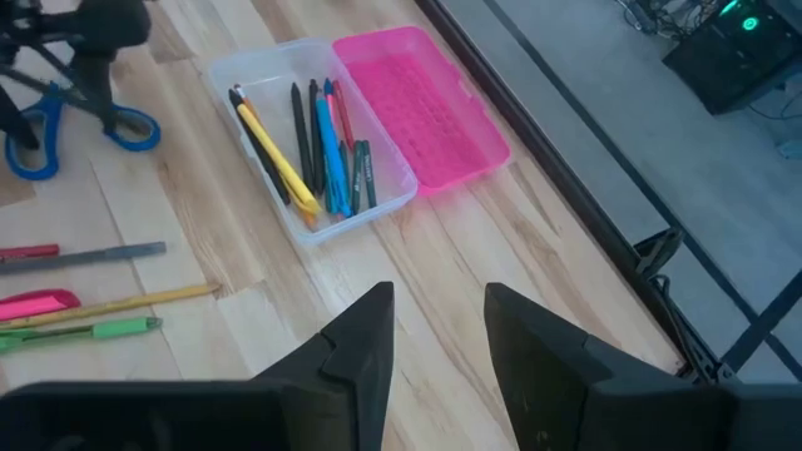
Operator: With a gradient filter shading the upper part of the frame, which of the yellow marker at (307, 202) or the pink highlighter at (29, 305) receives heavier shading?
Robot: The yellow marker
Operator: With columns numbered from the left edge, is the column shift that would bring the pink highlighter at (29, 305) to the centre positive or negative?
Robot: Positive
Operator: With x counting up from the image's left edge, would assigning the yellow marker at (307, 202)'s x to the green pen at (118, 330) by mistake give an x that is too large or too small?
Robot: Too large
Operator: When handing tools across in bottom-to-top image order, which of the pink highlighter at (29, 305) or the yellow marker at (307, 202) passes over last?
Robot: The yellow marker
Operator: Told to pick the object farther right in the photo, which should the robot choose: the pink highlighter at (29, 305) or the yellow marker at (307, 202)?
Robot: The yellow marker
Operator: Cutting the print down the middle and keeping only the right piece, would you still have most of the green pen at (118, 330)?
Robot: No
